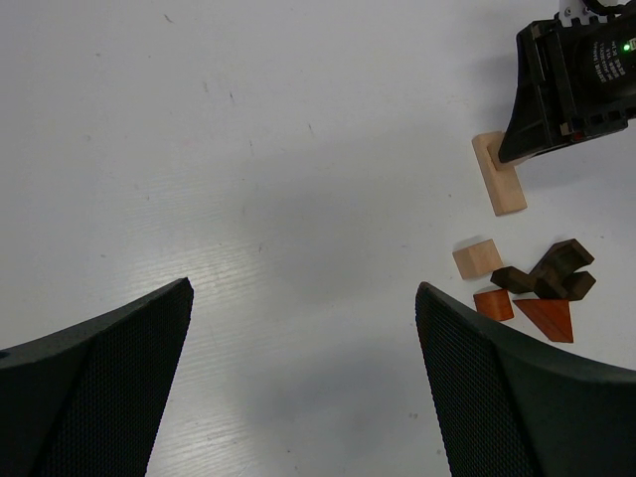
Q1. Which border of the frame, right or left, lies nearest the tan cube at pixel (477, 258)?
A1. right

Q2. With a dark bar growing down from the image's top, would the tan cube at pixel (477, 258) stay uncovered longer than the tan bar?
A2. yes

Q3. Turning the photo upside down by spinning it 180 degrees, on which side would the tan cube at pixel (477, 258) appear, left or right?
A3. left

